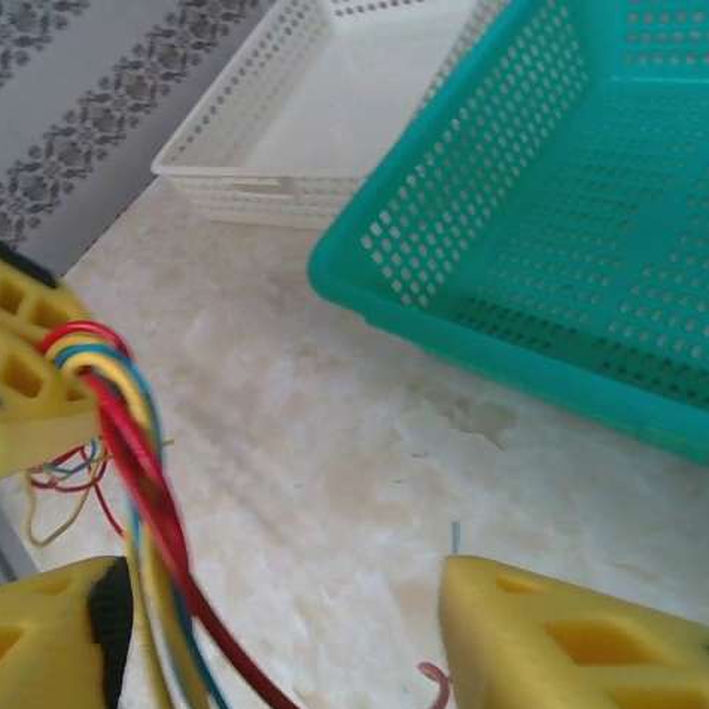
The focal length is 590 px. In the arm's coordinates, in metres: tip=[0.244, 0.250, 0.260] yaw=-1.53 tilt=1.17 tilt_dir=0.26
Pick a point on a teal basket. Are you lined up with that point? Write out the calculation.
Teal basket: at (580, 209)
Where the gripper would land, going straight down: below the image
Offset right in the image: about 0.118 m
Offset up in the image: about 0.306 m
Image right, in the arm's axes = (cos(yaw), sin(yaw)) = (cos(-1.53), sin(-1.53)) = (0.041, -0.999)
Image up, in the arm's axes = (-sin(yaw), cos(yaw)) = (0.999, 0.041)
Move = offset right * image right + offset up * image up = 0.118 * (0.041, -0.999) + 0.306 * (0.999, 0.041) = (0.311, -0.105) m
Target = tip + move = (0.244, 0.250) + (0.311, -0.105) = (0.555, 0.145) m
Length of the move = sqrt(0.311^2 + (-0.105)^2) = 0.328 m
Lined up (within 0.02 m)? 0.328 >= 0.02, so no
